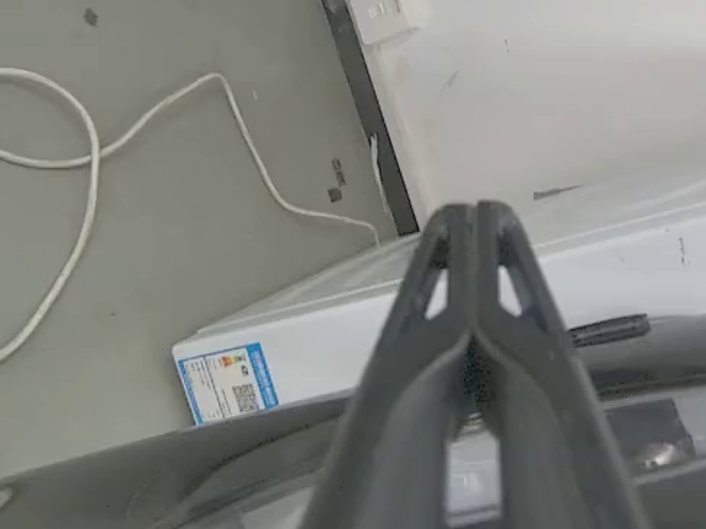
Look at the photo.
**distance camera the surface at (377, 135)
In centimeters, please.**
Close to 122.0cm.

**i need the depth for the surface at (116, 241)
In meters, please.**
Close to 0.788m.

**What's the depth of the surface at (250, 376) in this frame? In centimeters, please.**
Maybe 77.4cm.

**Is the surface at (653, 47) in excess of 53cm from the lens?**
yes

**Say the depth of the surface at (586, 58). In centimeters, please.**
Depth: 104.0cm.

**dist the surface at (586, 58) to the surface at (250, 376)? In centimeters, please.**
Roughly 68.7cm.

